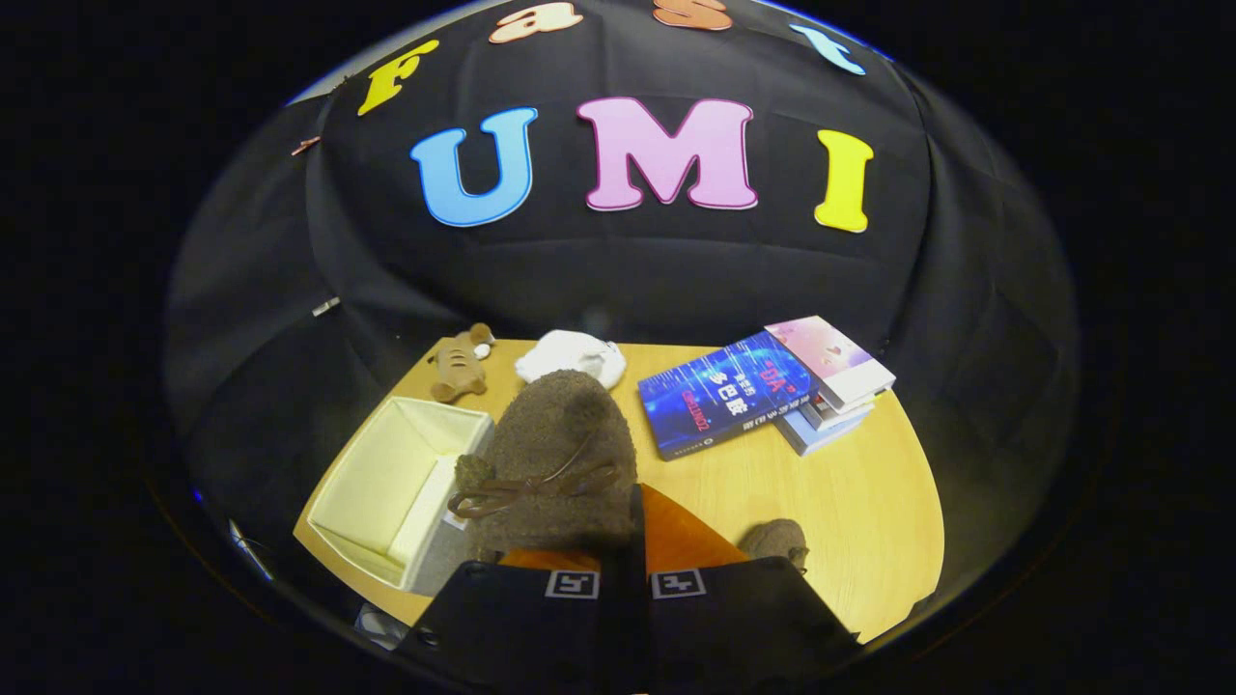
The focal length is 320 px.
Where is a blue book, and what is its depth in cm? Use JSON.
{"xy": [727, 392], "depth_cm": 47.1}
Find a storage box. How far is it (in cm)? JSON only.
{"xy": [388, 488], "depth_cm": 33.9}
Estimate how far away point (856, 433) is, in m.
0.44
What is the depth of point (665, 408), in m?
0.49
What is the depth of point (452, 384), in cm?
57.5
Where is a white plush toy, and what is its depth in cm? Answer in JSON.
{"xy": [564, 350], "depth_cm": 52.2}
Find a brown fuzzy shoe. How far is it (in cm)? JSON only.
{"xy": [774, 539], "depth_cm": 27.8}
